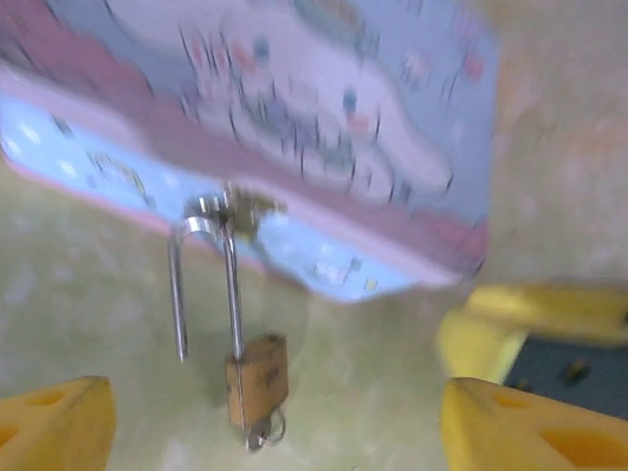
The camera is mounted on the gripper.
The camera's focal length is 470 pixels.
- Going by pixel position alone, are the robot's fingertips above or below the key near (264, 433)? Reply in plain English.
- The robot's fingertips appear above the key near (264, 433) in the picture.
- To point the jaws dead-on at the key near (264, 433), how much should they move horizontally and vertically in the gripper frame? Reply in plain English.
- Aligning the claw with the key near (264, 433) in gripper coordinates takes 0.005 m to the left and 0.090 m down.
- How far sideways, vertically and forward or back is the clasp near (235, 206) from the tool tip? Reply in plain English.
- The move is 0.014 m to the left, 0.003 m up and 0.070 m forward.
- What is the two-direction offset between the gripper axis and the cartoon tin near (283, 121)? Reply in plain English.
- 0.001 m to the right and 0.030 m up in the end effector's frame.
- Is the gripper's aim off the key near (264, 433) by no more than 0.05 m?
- No.
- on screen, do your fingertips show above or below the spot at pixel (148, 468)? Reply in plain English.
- The fingertips appear above the spot at pixel (148, 468) in the shot.
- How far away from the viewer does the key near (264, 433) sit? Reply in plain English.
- Its depth is about 0.185 m.
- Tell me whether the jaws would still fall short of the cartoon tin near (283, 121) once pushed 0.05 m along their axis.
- Yes.
